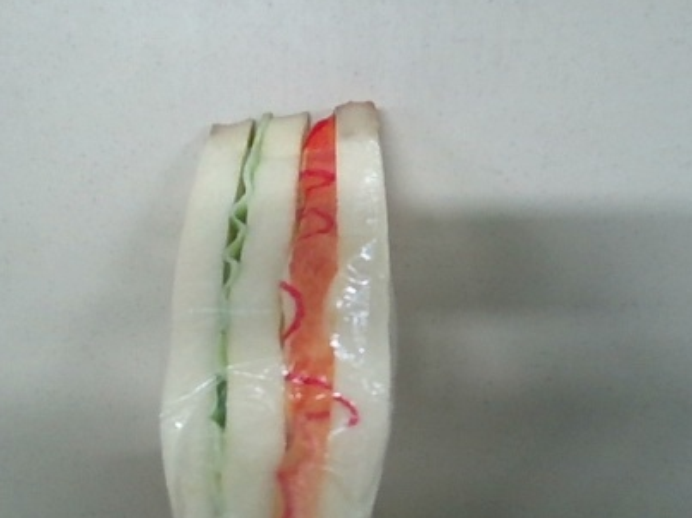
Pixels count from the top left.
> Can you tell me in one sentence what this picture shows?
It shows a sandwich in clear plastic wrap, with white bread and green and orange-red fillings, on a plain light grey surface.
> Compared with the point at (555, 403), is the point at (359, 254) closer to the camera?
yes
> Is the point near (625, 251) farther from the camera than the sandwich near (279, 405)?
yes
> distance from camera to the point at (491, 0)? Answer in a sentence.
In camera coordinates, the point at (491, 0) has a depth of 0.180 m.
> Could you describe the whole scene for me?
A sandwich in shiny clear wrapping lies on a plain pale grey surface, with its lower end cut off by the bottom of the photo. Between its layers of white bread are a frilly green filling and an orange-red one, with some curved pinkish-red lines showing. A soft shadow falls on the surface to the right, and nothing else is around it.
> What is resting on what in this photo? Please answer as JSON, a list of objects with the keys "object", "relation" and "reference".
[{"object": "wrapped sandwich", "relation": "on", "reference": "plain light grey surface"}]
